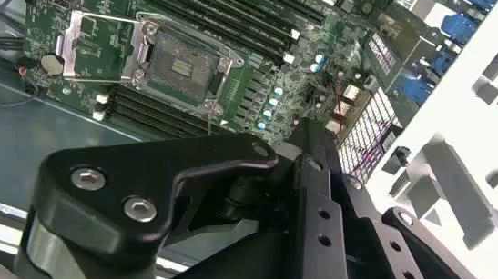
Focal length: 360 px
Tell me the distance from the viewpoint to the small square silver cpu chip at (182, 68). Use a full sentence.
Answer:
The estimated depth of the small square silver cpu chip at (182, 68) from the camera is 34.3 cm.
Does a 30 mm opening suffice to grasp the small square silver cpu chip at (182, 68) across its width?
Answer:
no
